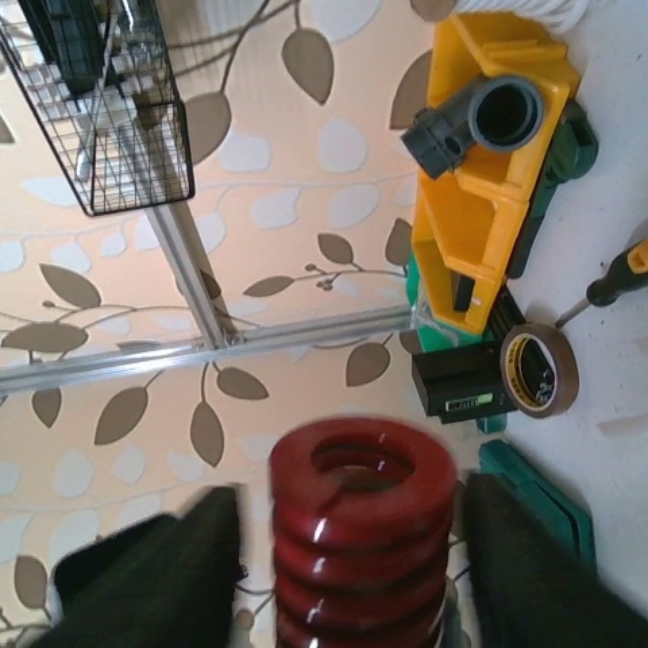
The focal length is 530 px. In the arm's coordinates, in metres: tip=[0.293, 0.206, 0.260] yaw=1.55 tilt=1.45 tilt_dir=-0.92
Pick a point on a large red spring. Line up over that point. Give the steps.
Large red spring: pixel (346, 604)
Spot straight below the gripper: (376, 497)
Gap right in the image: about 0.016 m (measured parallel to the ground, though from here the point appears left of the landing spot)
Gap up in the image: about 0.010 m (measured parallel to the ground, though from here the point appears below the landing spot)
Image right, in the arm's axes = (cos(yaw), sin(yaw)) = (cos(1.55), sin(1.55)) = (0.021, 1.000)
Image up, in the arm's axes = (-sin(yaw), cos(yaw)) = (-1.000, 0.021)
Move = gap right * image right + gap up * image up = 0.016 * (0.021, 1.000) + 0.010 * (-1.000, 0.021) = (-0.010, 0.016) m
New position = tip + move = (0.293, 0.206) + (-0.010, 0.016) = (0.283, 0.222) m
Distance to move = sqrt((-0.010)^2 + 0.016^2) = 0.019 m
Lined up already (within 0.02 m)? 0.019 < 0.02, so yes
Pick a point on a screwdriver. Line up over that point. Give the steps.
Screwdriver: pixel (640, 263)
Spot straight below the gripper: (376, 497)
Gap right in the image: about -0.140 m (measured parallel to the ground, though from here the point appears right of the landing spot)
Gap up in the image: about -0.202 m (measured parallel to the ground, though from here the point appears above the landing spot)
Image right, in the arm's axes = (cos(yaw), sin(yaw)) = (cos(1.55), sin(1.55)) = (0.021, 1.000)
Image up, in the arm's axes = (-sin(yaw), cos(yaw)) = (-1.000, 0.021)
Move = gap right * image right + gap up * image up = -0.140 * (0.021, 1.000) + (-0.202) * (-1.000, 0.021) = (0.199, -0.144) m
New position = tip + move = (0.293, 0.206) + (0.199, -0.144) = (0.492, 0.062) m
Distance to move = sqrt(0.199^2 + (-0.144)^2) = 0.246 m
Lined up already (within 0.02 m)? 0.246 >= 0.02, so no
